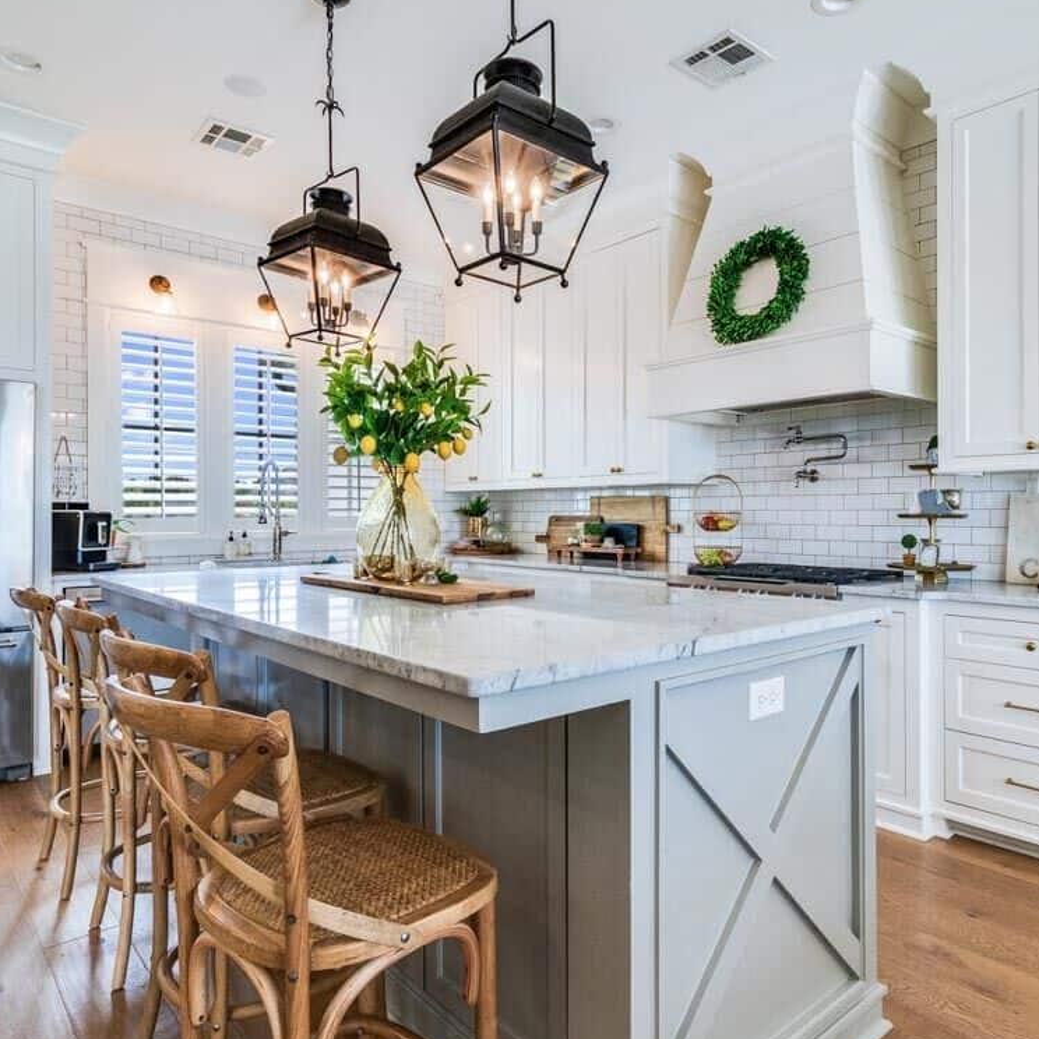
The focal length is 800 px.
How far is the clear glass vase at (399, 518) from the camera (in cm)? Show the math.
Edge pixels: (402, 471), (402, 580)
Real span ≈ 32.6 cm
Span in pixels = 580 − 471 = 109 px
Distance = focal length × real span ÷ span in pixels = 800 × 32.6 ÷ 109 = 239.3 cm
